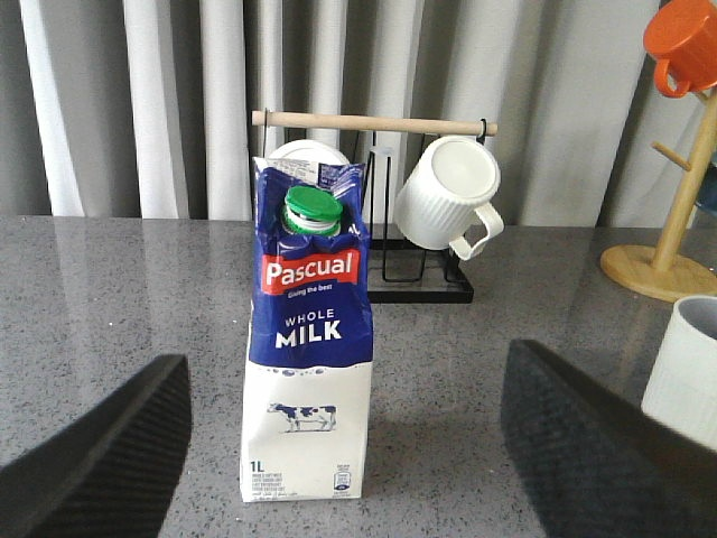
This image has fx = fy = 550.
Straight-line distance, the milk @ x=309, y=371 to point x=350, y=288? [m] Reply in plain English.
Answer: Going straight from the milk @ x=309, y=371 to point x=350, y=288 covers 0.049 meters.
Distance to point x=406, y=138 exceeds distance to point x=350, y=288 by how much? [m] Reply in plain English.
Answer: The additional distance from the camera to point x=406, y=138, beyond point x=350, y=288, is 0.427 meters.
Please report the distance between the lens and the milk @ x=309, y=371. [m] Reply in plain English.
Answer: Judging by eye, the milk @ x=309, y=371 is 0.295 meters from the camera.
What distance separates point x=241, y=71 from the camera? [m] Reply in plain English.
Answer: In this image, the depth of point x=241, y=71 is roughly 0.644 meters.
